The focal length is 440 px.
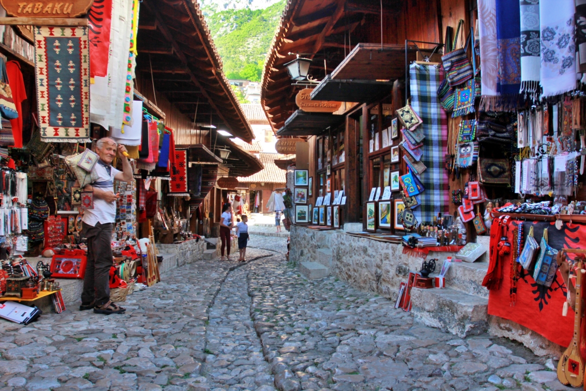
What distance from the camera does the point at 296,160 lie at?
44.2 ft

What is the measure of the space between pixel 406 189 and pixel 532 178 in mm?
2000

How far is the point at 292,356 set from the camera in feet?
12.0

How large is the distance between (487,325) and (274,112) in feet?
38.8

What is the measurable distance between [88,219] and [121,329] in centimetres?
128

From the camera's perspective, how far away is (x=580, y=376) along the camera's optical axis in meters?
2.58

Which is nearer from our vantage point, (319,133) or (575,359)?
(575,359)

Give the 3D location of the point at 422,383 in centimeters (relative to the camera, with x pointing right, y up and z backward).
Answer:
(87, -127, -295)

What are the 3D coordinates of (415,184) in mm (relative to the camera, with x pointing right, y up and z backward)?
(1660, 144, -5930)

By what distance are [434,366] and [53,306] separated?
3.82 metres

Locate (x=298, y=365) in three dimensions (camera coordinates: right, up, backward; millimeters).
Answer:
(41, -1338, -3449)

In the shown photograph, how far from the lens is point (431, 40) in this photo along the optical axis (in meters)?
6.36

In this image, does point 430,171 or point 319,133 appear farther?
point 319,133

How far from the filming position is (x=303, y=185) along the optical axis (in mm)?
13086

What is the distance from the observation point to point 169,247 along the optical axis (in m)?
9.55

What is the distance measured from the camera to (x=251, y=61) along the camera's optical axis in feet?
249

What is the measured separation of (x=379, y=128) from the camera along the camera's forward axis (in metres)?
7.93

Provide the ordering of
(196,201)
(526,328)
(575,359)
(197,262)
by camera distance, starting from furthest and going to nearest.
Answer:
(196,201), (197,262), (526,328), (575,359)

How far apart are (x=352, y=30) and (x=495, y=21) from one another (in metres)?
5.37

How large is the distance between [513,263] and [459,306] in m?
0.60

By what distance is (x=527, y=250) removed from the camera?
333 cm

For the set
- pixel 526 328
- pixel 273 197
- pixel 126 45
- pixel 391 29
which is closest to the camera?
pixel 526 328

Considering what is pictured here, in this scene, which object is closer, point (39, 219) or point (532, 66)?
point (532, 66)
